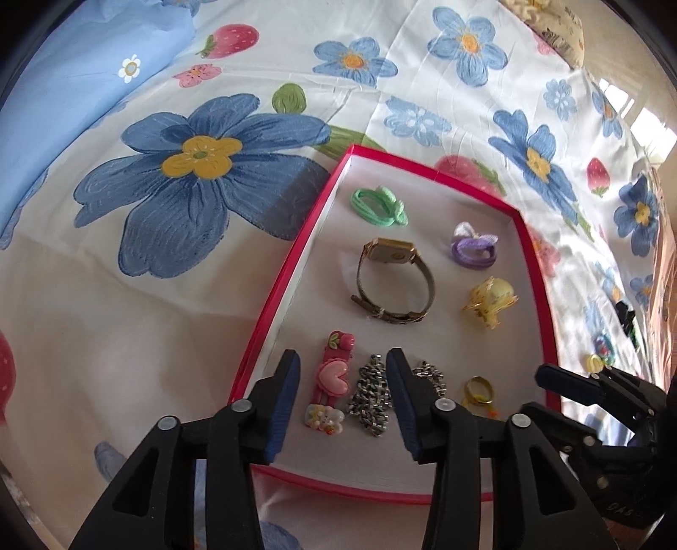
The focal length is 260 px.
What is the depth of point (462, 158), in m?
0.321
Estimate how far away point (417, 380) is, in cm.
9.1
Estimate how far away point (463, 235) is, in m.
0.214
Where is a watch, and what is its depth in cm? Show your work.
Pixel: (386, 251)
Endpoints: (387, 322), (404, 241)
Span in pixels = √((404 − 387)² + (322 − 241)²) = 83 px
Physical span ≈ 5.9 cm
Distance from the camera = focal length × physical span ÷ span in pixels = 260 × 5.9 ÷ 83 = 18.5 cm
